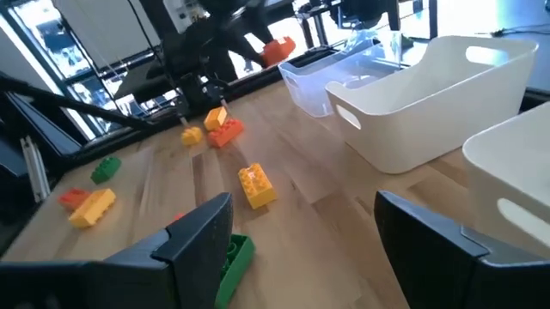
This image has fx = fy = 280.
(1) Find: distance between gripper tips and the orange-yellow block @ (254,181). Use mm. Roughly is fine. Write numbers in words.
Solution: two hundred forty-eight millimetres
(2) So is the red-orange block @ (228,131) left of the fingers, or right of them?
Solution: left
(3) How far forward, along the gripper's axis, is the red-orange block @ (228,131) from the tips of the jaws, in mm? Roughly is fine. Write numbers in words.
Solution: four hundred twelve millimetres
